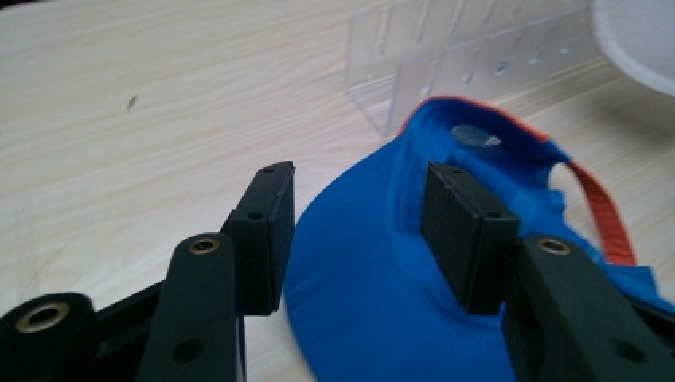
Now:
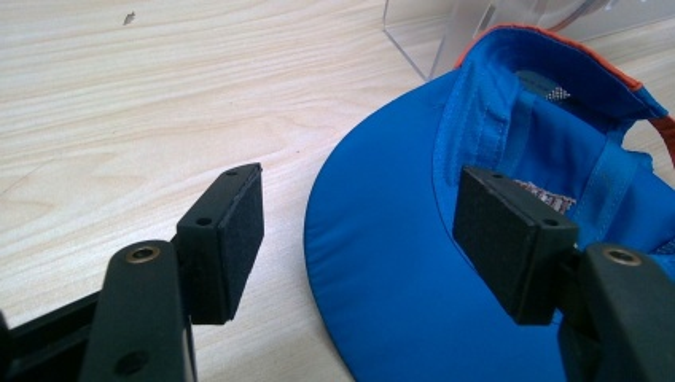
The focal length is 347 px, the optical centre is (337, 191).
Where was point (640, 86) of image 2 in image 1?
[547, 139]
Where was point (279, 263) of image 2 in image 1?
hidden
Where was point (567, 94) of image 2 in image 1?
[499, 141]
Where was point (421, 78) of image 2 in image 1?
[378, 135]
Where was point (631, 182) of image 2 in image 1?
[535, 222]
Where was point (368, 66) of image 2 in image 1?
[335, 127]
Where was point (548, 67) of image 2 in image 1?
[479, 123]
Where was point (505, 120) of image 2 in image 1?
hidden
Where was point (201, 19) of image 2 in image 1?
[192, 97]
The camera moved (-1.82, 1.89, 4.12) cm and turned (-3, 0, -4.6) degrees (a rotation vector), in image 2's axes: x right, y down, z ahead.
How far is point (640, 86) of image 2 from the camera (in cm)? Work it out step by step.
Same point in image 1: (547, 139)
Lens distortion: small
Without the rotation = (547, 139) rotated by (3, 0, 4.6) degrees = (553, 138)
Disparity in x = 553 − 640 = -87 px
Pixels from centre = 553 − 337 = 216 px
Depth = (focal length × move right − pixels from centre × move ahead) / disparity = (347 × (-1.82) − 216 × 4.12) / (-87) = (-631.54 − 889.92) / (-87) = -1521.46 / (-87) = 17.5 cm
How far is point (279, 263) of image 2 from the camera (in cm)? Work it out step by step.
Same point in image 1: hidden, so can't triangulate
Depth by eye ≈ 15.6 cm
